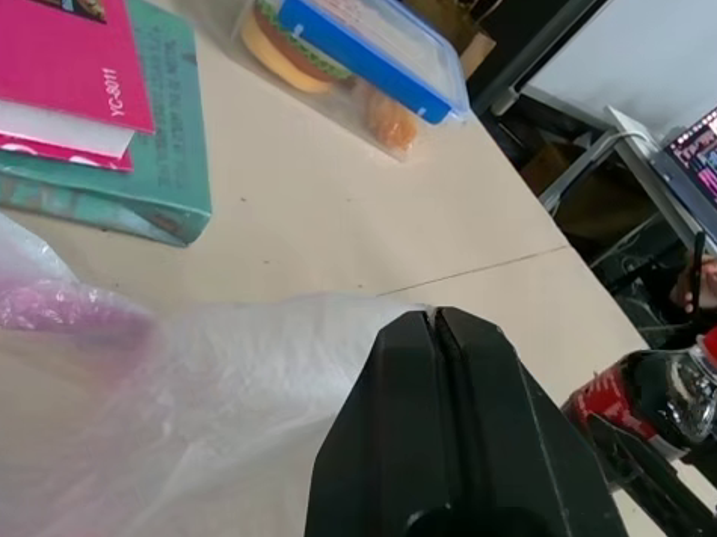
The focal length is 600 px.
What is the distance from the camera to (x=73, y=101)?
259mm

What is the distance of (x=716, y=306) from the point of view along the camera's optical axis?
96.7 centimetres

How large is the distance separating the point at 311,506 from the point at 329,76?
457mm

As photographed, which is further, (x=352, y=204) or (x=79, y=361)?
(x=352, y=204)

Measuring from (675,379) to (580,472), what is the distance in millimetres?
269

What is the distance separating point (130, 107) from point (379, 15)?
28.6 cm

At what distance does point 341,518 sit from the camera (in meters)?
0.059

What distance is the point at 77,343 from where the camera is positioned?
250 mm

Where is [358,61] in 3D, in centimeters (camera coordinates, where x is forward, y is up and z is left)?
(45.2, 15.5, 0.0)

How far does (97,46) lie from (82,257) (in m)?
0.101

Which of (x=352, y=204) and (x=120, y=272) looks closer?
(x=120, y=272)

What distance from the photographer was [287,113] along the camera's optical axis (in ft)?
1.536

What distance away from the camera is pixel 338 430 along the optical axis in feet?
0.229

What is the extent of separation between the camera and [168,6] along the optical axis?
0.457 metres

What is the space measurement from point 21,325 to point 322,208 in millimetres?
219

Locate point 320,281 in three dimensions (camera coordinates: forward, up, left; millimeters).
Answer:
(371, -8, 23)

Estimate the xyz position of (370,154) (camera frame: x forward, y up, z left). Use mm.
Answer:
(509, 96, -11)

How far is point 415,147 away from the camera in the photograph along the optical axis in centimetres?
57.3

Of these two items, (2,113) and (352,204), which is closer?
(2,113)

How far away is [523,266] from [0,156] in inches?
17.20

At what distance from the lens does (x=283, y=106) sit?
470 mm
